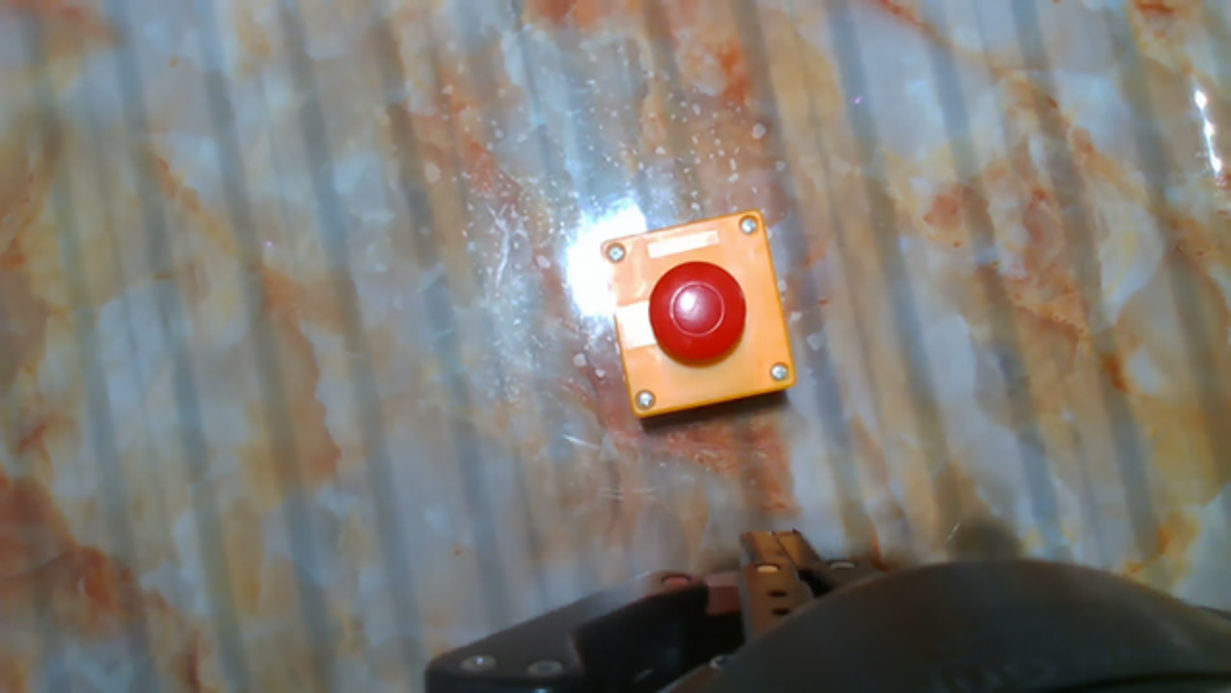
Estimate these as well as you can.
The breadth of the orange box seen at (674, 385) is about 6.9 centimetres.
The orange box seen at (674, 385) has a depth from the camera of 37.2 centimetres.
